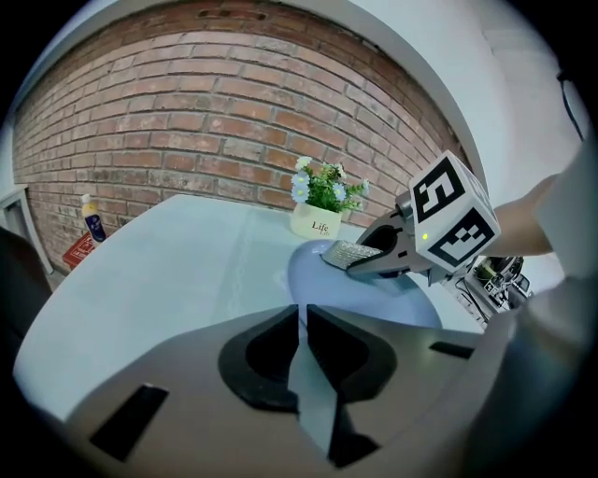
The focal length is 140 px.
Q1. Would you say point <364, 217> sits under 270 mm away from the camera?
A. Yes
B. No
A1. B. No

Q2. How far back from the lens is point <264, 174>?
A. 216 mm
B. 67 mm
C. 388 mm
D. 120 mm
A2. C. 388 mm

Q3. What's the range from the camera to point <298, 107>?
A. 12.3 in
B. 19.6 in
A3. A. 12.3 in

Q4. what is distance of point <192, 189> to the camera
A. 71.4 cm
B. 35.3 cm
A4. B. 35.3 cm

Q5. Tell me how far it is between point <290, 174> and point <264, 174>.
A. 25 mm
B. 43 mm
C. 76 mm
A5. C. 76 mm

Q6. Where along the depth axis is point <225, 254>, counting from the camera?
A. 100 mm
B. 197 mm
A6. B. 197 mm

